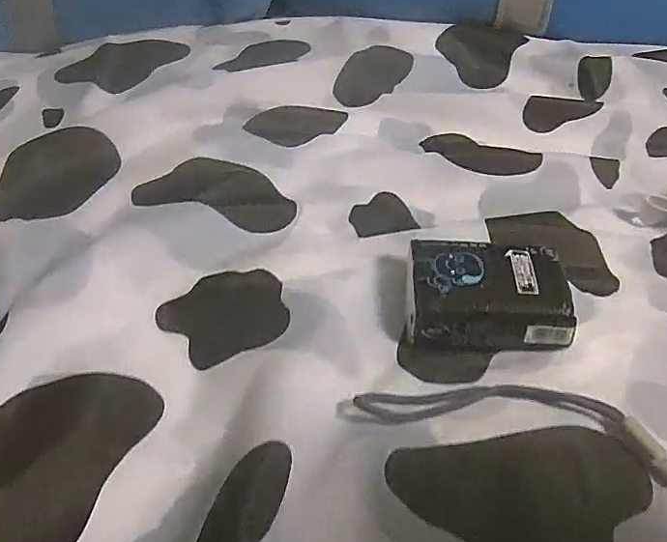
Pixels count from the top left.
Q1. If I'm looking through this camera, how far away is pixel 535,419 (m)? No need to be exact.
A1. Maybe 0.28 m.

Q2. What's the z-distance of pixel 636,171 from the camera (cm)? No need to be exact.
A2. The camera is 43 cm from pixel 636,171.

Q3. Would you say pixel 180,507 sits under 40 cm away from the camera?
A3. yes

